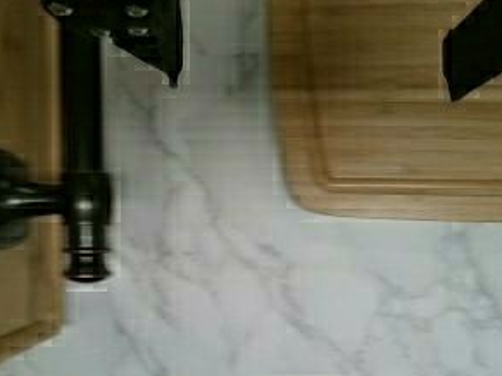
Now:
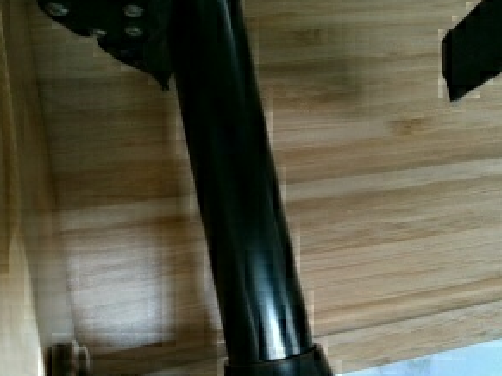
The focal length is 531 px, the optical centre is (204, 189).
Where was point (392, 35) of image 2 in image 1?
out of view
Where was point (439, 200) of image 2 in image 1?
out of view
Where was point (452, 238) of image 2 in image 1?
out of view
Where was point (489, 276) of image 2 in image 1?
out of view
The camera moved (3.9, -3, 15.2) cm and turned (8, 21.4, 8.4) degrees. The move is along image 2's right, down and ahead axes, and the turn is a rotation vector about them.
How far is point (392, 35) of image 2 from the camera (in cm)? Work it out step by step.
Same point in image 1: out of view, so can't triangulate
Estimated depth ≈ 23.8 cm
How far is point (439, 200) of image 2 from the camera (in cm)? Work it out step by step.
Same point in image 1: out of view, so can't triangulate
Estimated depth ≈ 23.0 cm
